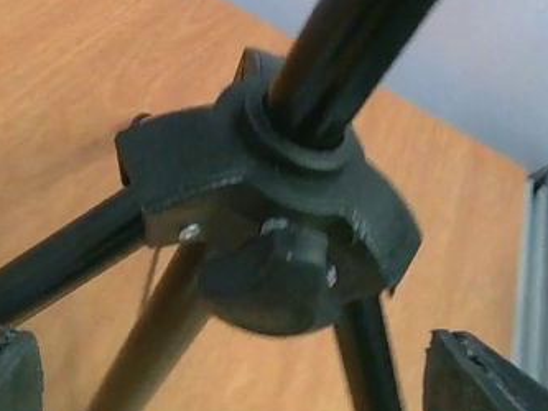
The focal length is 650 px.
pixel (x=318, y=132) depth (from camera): 127 mm.
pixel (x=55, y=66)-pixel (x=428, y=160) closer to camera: Pixel (x=55, y=66).
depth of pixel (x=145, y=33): 537 mm.
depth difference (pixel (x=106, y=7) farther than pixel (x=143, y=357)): 337 mm.
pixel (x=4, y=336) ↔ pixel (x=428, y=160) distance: 520 mm.
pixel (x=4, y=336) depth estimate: 87 mm.
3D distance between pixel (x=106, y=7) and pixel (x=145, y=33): 44 mm.
